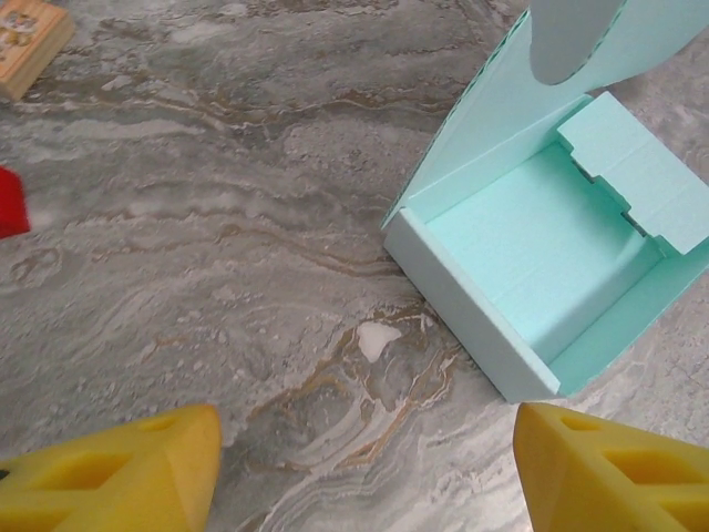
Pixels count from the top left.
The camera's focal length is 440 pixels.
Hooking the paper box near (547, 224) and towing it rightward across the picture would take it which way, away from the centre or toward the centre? Away from the centre.
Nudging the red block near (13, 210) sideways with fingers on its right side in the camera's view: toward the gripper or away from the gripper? Away from the gripper.
